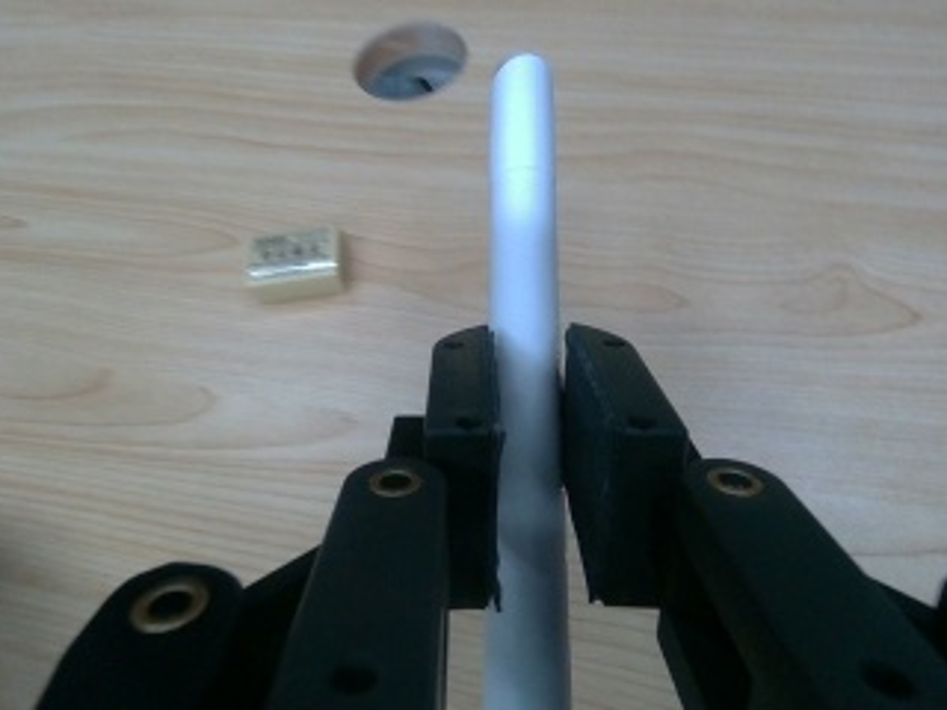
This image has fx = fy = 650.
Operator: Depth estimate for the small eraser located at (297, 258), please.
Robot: 21.9 cm.
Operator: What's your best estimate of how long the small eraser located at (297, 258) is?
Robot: 3.4 cm.
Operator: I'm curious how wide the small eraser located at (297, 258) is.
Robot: 2.3 cm.
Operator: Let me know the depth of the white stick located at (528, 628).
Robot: 8.4 cm.
